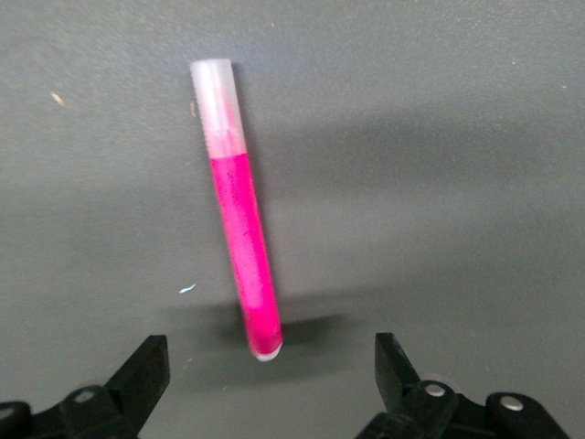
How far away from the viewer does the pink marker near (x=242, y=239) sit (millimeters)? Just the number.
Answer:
151
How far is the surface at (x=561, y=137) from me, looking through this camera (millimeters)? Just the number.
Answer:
151
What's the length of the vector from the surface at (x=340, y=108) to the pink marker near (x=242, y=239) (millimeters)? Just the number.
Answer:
68
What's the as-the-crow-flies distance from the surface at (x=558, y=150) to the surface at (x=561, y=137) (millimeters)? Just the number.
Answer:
5
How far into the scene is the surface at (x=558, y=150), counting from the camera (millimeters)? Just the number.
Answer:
152
